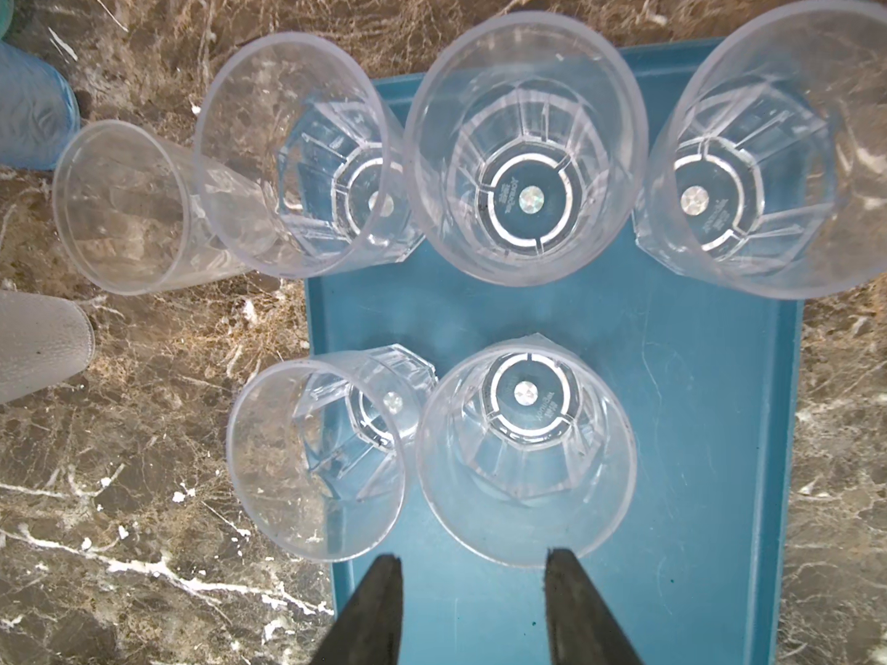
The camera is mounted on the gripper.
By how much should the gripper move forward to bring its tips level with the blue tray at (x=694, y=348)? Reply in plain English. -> 140 mm in the pointing direction.
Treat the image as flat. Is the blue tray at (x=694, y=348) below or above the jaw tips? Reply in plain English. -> In the image, the blue tray at (x=694, y=348) is above the jaw tips.
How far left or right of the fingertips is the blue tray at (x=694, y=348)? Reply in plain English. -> 120 mm to the right, approximately.
